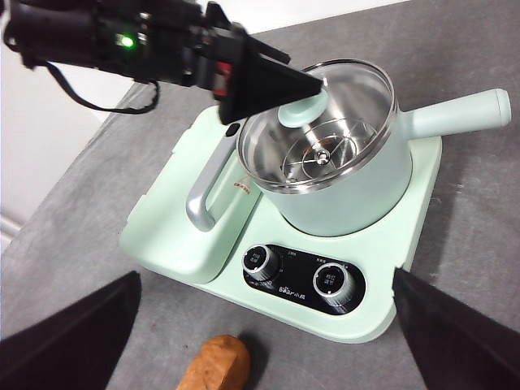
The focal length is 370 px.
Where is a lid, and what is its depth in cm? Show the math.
Location: (301, 145)
Edges: (258, 183), (385, 73)
Apparent span = sqrt((385 - 258)^2 + (183 - 73)^2) = 168 px
True span ≈ 15.3 cm
Depth = focal length * true span / apparent span = 370 * 15.3 / 168 = 33.7 cm
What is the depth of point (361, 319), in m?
0.310
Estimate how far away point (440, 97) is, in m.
0.477
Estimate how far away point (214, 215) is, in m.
0.411
